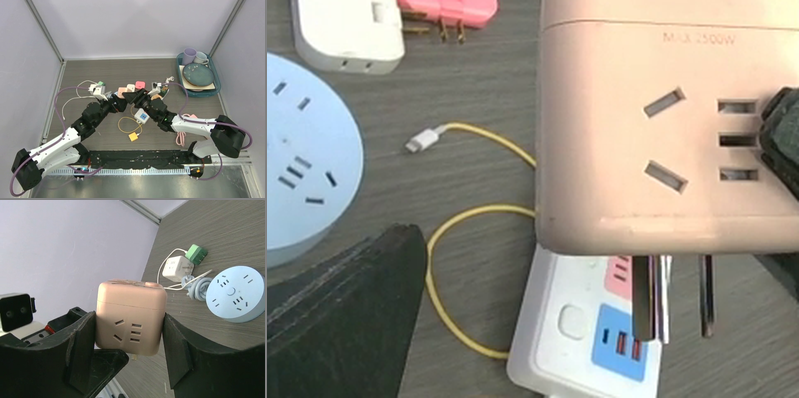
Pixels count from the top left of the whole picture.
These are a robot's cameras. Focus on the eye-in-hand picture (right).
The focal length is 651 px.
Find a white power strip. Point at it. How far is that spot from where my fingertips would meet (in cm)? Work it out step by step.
Where the fingertips would meet: pixel (609, 246), depth ≈ 14.9 cm
White power strip: pixel (590, 354), depth ≈ 32.8 cm
Ahead = object depth - fingertip depth = 32.8 - 14.9 = 17.9 cm
Right of the fingertips ≈ -1.4 cm
Down from the fingertips ≈ 7.7 cm
Total distance = √(ahead² + right² + down²) = √(17.9² + (-1.4)² + 7.7²) = 19.5 cm
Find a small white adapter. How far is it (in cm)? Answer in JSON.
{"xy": [345, 15], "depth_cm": 35.4}
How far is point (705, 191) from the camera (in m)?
0.12
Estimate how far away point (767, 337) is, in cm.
45.3
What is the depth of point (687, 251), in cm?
11.6
